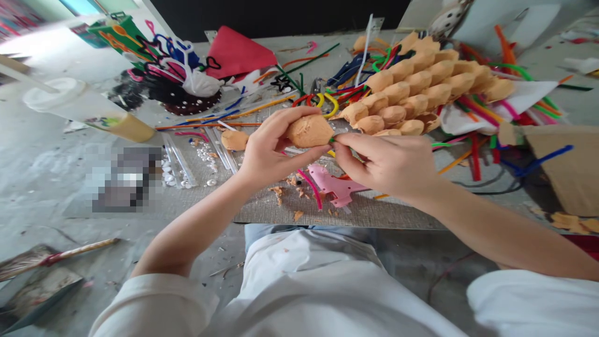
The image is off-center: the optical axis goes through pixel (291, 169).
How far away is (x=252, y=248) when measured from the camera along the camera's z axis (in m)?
0.459

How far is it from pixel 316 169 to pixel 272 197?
4.05 inches

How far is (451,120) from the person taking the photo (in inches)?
11.84

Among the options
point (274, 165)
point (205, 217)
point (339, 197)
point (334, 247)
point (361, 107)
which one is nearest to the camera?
point (274, 165)

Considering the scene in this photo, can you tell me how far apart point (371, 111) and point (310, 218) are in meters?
0.305

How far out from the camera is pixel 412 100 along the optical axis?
277 millimetres

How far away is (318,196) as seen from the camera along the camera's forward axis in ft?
0.791

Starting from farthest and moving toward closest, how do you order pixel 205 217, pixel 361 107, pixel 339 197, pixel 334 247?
pixel 334 247 > pixel 361 107 > pixel 339 197 > pixel 205 217

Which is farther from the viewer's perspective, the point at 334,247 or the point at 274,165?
the point at 334,247

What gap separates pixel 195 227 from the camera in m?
0.196

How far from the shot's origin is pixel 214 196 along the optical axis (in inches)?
7.79

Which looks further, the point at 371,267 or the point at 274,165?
the point at 371,267

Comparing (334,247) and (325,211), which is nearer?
(325,211)

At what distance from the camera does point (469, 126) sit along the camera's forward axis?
10.71 inches

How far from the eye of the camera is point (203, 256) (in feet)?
3.357

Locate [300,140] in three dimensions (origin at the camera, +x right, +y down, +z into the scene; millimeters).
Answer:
(9, -41, 156)

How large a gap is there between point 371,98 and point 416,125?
111 millimetres

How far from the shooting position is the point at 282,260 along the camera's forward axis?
0.361m

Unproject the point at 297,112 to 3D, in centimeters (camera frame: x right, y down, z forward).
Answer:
(0.5, -7.7, 14.9)

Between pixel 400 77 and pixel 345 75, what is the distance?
0.461 ft

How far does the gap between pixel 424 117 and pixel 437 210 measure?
0.270 m

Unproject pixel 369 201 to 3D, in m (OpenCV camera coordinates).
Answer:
(0.131, 0.071, 0.250)

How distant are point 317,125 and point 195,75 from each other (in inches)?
15.14
